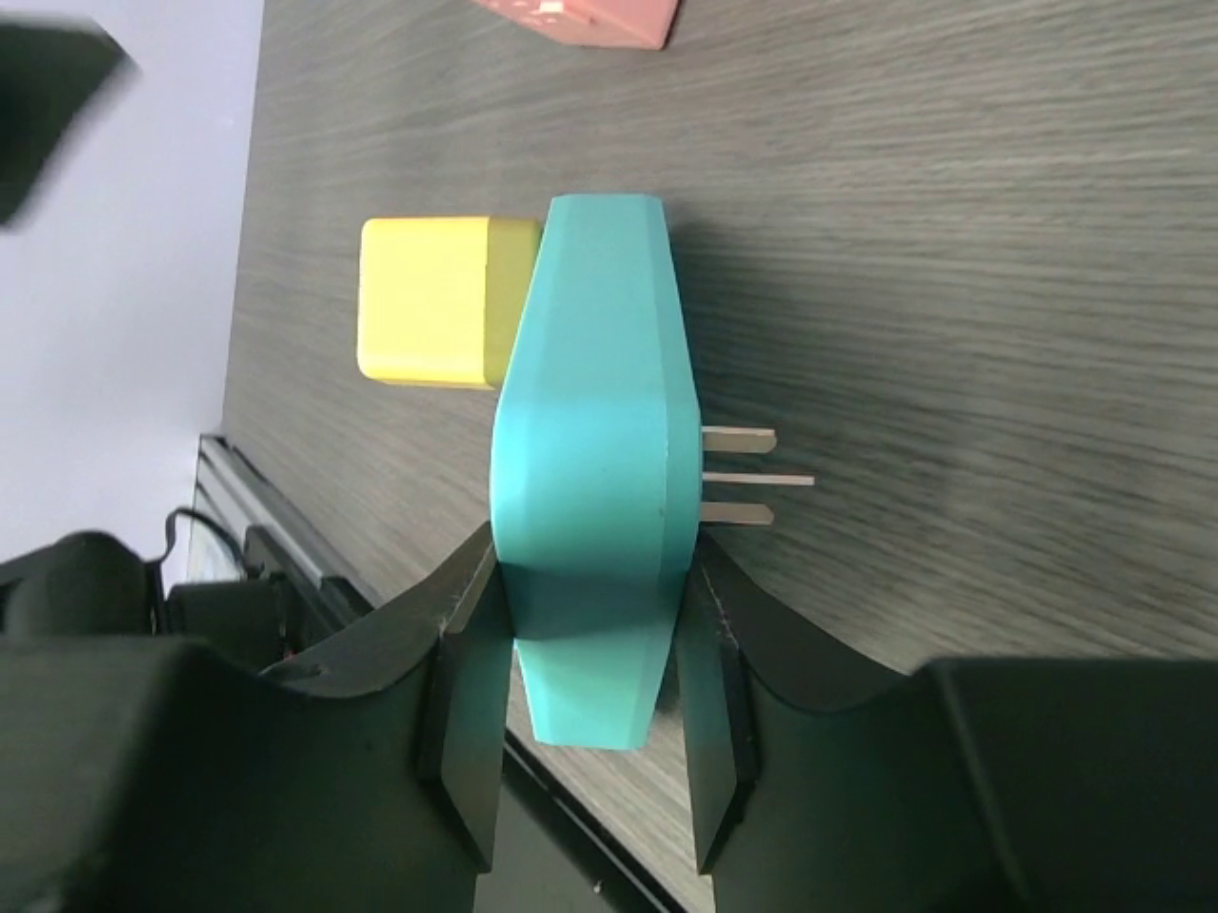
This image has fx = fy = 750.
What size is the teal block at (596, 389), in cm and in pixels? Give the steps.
True size ≈ 13.2 cm
Endpoints: (596, 196), (596, 746)
Apparent size = 746 − 196 = 550 px
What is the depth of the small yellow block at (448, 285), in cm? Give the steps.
True size ≈ 4.0 cm
Endpoints: (444, 384), (451, 217)
Apparent size = √((451 − 444)² + (384 − 217)²) = 167 px
Distance from the camera = focal length × true size / apparent size = 750 × 4.0 / 167 = 18.0 cm
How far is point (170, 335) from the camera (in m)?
0.627
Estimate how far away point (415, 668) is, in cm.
7.6
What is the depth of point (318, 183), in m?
0.455
